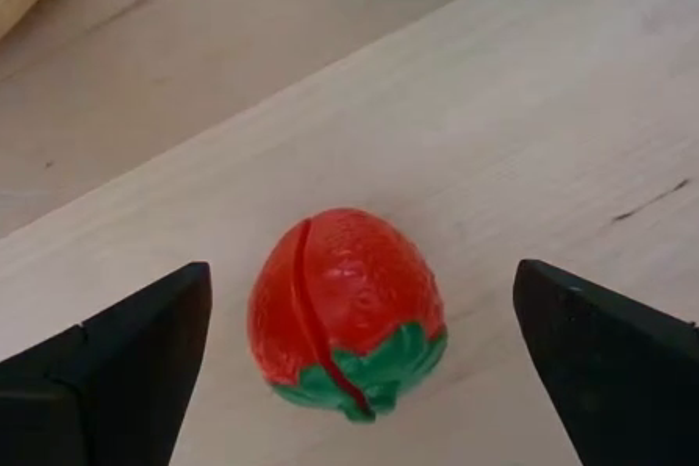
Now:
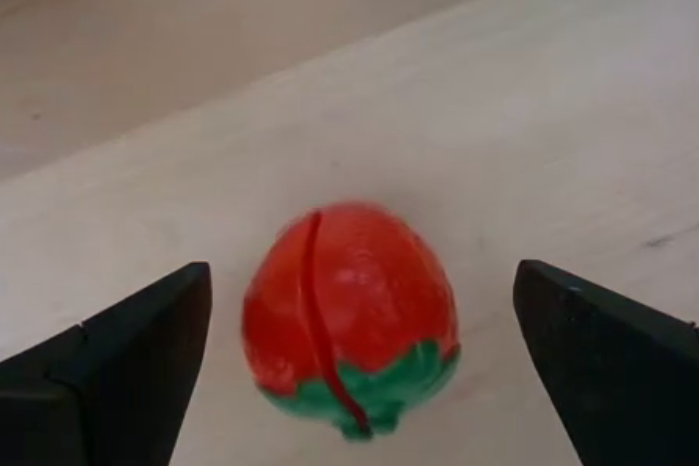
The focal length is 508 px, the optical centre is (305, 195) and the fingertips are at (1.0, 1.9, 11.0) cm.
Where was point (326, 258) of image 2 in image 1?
[315, 259]
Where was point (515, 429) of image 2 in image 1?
[512, 405]
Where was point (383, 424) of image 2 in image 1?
[382, 403]
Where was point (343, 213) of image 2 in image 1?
[329, 219]
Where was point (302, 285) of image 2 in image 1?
[296, 285]
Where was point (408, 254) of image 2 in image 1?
[389, 247]
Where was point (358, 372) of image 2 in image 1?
[352, 357]
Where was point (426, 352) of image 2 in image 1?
[411, 333]
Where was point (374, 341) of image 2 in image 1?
[362, 327]
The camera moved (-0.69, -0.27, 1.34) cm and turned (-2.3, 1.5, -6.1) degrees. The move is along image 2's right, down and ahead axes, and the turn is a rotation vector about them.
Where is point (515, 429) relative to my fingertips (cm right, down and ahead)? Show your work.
In image 1: (512, 405)
Lens distortion: small
Without the rotation = (512, 405) rotated by (2.3, -1.5, 6.1) degrees = (472, 399)
Disparity in x = 472 − 515 = -43 px
Pixels from centre = 472 − 305 = 167 px
Depth = (focal length × move right − pixels from centre × move ahead) / disparity = (508 × (-0.69) − 167 × 1.34) / (-43) = (-350.52 − 223.78) / (-43) = -574.3 / (-43) = 13.4 cm
Right of the camera = (x − centre x) × depth / focal length = (515 − 305) × 13.4 / 508 = 5.5 cm
Down from the camera = (y − centre y) × depth / focal length = (429 − 195) × 13.4 / 508 = 6.2 cm
Offset = (right, down, depth) − fingertips = (5.5, 6.2, 13.4) − (1.0, 1.9, 11.0) = (4.5, 4.3, 2.4) cm
Would closing now pinch that exact spot? no
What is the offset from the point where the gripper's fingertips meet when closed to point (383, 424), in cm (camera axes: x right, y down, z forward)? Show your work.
In image 1: (382, 403)
Lens distortion: small
Without the rotation = (382, 403) rotated by (2.3, -1.5, 6.1) degrees = (346, 385)
Disparity in y = 385 − 424 = -39 px
Pixels from centre = 385 − 195 = 190 px
Depth = (focal length × move down − pixels from centre × move ahead) / disparity = (508 × (-0.27) − 190 × 1.34) / (-39) = (-137.16 − 254.6) / (-39) = -391.76 / (-39) = 10.0 cm
Right of the camera = (x − centre x) × depth / focal length = (383 − 305) × 10.0 / 508 = 1.5 cm
Down from the camera = (y − centre y) × depth / focal length = (424 − 195) × 10.0 / 508 = 4.5 cm
Offset = (right, down, depth) − fingertips = (1.5, 4.5, 10.0) − (1.0, 1.9, 11.0) = (0.5, 2.6, -1.0) cm
Would closing now pinch that exact spot? no
